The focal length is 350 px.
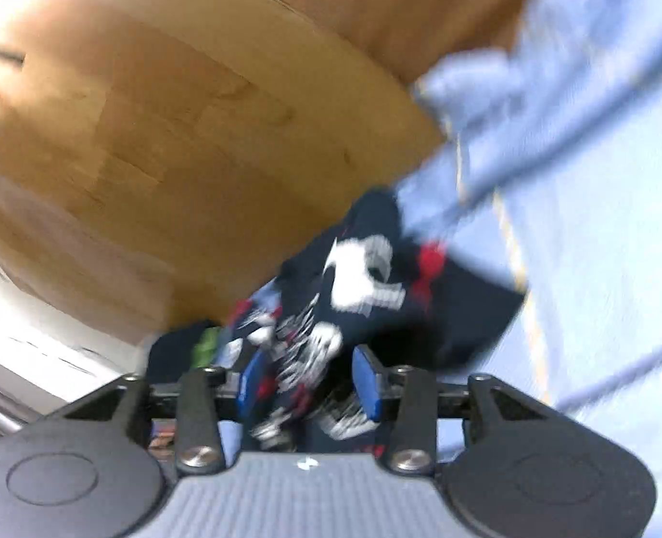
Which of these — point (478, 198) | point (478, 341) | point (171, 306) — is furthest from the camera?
point (171, 306)

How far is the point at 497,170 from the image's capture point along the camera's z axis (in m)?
0.27

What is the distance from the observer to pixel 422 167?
0.39 meters

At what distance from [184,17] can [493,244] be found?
1.278 ft

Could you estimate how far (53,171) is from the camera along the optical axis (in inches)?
17.27

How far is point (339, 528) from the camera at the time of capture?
4.2cm

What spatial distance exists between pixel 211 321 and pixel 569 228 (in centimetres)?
64.5

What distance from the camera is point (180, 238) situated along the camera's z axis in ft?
1.75

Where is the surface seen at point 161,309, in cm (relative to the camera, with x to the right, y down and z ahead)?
(-34.6, 8.4, 66.8)

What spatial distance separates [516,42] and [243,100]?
315 mm

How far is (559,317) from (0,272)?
109.4cm

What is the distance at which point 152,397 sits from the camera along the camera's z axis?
7.9 cm

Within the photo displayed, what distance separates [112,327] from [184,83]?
622mm

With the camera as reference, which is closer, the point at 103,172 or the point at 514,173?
the point at 514,173

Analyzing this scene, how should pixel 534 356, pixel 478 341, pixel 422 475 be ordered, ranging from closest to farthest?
pixel 422 475, pixel 534 356, pixel 478 341

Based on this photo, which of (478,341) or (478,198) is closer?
(478,341)

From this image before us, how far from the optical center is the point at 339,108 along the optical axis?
0.37m

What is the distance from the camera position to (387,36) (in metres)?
0.31

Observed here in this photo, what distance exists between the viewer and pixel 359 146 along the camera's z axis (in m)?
0.40

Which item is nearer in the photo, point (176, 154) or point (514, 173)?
point (514, 173)

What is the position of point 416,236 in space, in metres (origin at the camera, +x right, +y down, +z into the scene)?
(0.087, -0.032, 0.351)

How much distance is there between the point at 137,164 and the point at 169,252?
0.17m

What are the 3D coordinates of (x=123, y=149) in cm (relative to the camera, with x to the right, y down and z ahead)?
(-29.2, -17.2, 42.4)
